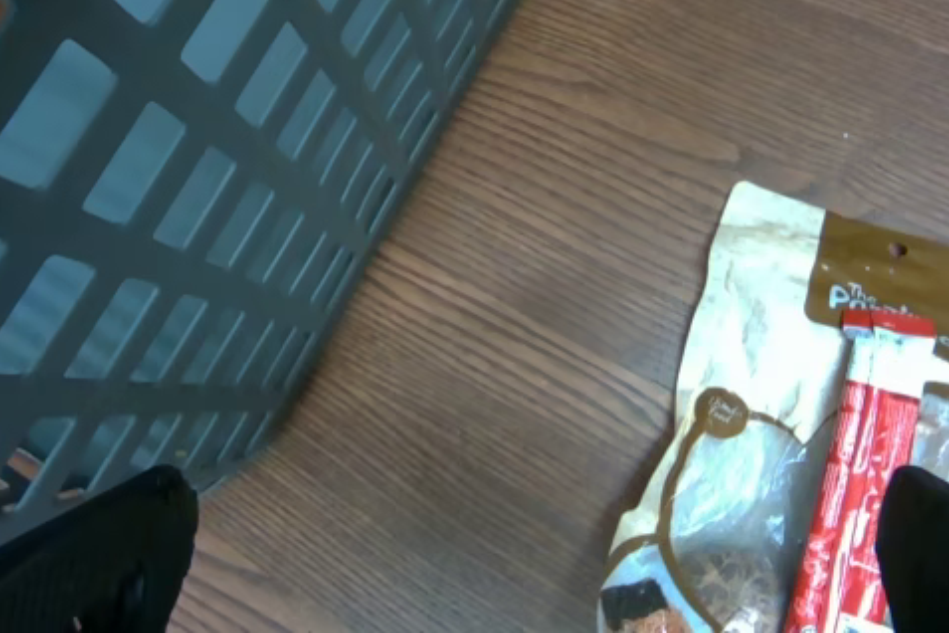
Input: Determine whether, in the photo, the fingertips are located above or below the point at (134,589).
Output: above
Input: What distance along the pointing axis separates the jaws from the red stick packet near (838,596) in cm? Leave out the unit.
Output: 8.8
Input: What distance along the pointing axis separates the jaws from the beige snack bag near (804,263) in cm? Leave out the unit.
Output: 19.5
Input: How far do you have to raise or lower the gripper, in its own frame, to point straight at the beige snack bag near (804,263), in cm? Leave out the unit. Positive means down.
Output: 5.1
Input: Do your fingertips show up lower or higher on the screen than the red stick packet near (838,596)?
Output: higher
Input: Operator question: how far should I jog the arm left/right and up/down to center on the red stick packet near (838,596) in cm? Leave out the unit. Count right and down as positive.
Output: [11.4, 13.5]
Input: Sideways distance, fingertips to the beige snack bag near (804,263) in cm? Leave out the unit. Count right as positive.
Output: 12.7
